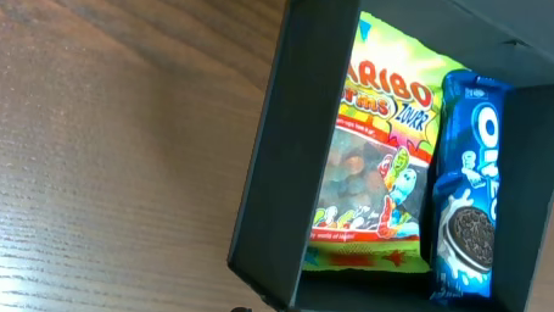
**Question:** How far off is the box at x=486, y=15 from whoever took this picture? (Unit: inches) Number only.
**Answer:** 8.9

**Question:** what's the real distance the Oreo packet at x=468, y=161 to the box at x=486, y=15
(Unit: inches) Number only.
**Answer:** 4.2

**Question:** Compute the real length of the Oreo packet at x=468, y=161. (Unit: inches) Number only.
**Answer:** 6.5

